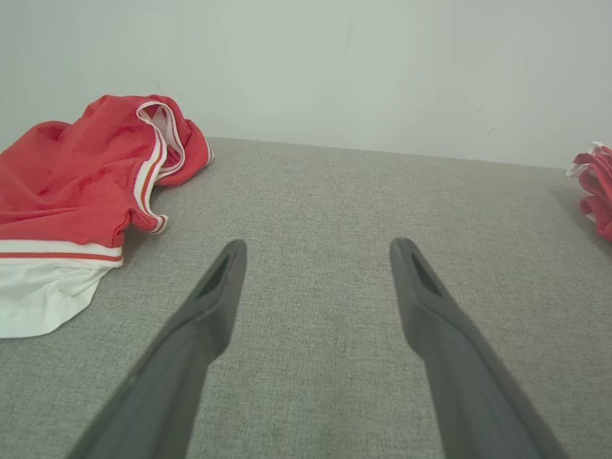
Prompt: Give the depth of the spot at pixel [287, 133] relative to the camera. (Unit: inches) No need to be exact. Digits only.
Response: 25

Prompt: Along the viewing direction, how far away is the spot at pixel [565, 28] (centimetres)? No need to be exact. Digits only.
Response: 52

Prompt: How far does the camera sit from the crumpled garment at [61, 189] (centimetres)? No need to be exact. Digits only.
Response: 28

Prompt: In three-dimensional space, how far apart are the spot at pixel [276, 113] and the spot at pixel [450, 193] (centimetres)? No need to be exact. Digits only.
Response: 38

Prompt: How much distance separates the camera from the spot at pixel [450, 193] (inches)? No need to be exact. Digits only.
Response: 14

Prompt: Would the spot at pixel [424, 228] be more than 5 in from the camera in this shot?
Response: Yep

